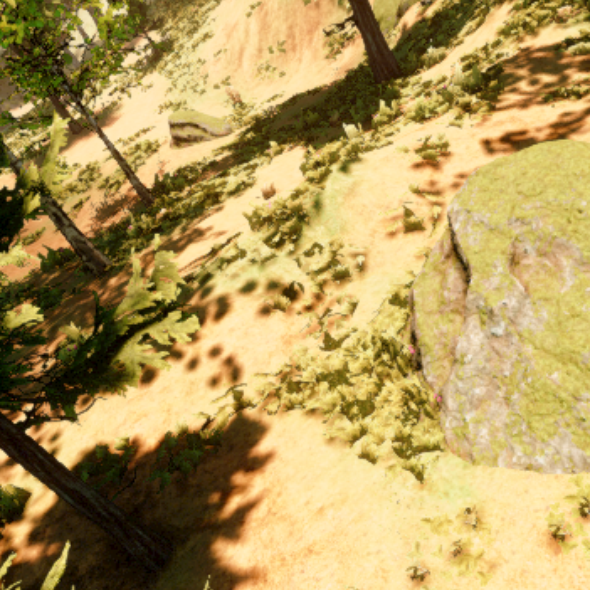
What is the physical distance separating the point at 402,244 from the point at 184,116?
1188cm

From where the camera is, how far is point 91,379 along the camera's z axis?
430cm

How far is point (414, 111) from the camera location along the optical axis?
9.50m

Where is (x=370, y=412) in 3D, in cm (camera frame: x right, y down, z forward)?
(73, 113, 494)

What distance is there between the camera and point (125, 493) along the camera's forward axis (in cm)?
579

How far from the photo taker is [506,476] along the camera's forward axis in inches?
146

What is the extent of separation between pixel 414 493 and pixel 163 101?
21476 mm

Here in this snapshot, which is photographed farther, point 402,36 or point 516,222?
point 402,36

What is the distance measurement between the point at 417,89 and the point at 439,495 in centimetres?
945

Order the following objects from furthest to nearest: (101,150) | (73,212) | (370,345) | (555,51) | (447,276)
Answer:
1. (101,150)
2. (73,212)
3. (555,51)
4. (370,345)
5. (447,276)

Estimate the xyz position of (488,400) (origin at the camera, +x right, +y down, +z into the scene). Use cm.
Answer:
(157, 86, 409)

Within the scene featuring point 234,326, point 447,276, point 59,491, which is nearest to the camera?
point 59,491

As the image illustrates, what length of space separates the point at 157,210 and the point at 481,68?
24.6 feet

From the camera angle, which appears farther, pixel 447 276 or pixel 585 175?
pixel 447 276

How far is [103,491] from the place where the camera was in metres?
5.96

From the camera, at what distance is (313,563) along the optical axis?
392cm

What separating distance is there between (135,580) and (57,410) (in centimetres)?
342

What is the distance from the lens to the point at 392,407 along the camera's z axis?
15.7 feet

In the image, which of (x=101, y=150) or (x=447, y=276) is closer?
(x=447, y=276)

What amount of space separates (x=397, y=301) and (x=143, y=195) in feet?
31.3

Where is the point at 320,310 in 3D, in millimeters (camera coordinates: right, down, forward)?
(356, 222, 6789)

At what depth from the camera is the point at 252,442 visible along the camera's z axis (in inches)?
215

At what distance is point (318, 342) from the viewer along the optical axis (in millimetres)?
6327
